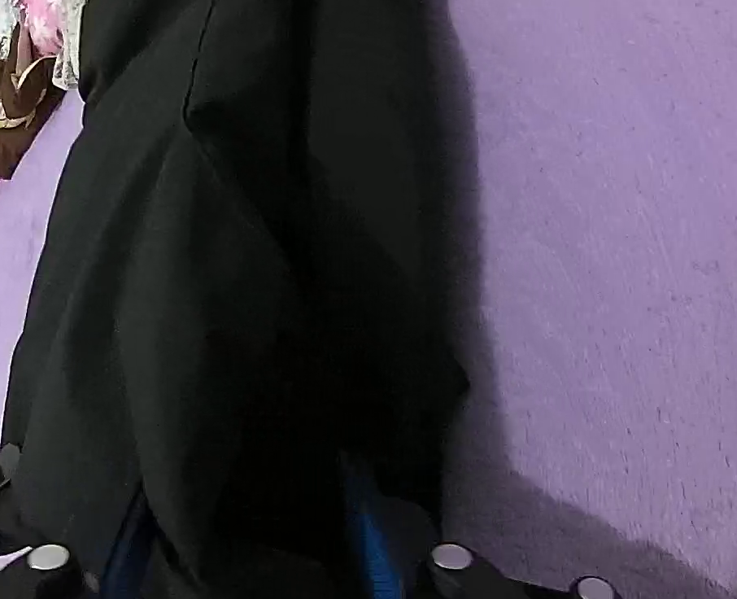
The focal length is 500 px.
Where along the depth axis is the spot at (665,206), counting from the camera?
From where the picture was taken, the spot at (665,206) is about 4 inches away.
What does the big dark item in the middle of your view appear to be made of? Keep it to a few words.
Woven fabric
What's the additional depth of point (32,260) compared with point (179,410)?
Behind point (179,410), at a greater camera distance, sits point (32,260), by 21 inches.
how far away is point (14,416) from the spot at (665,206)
The vector from the spot at (665,206) to point (14,416) has a length of 11 inches.
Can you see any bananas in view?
No, none in view.
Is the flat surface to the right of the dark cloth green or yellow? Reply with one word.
Purple
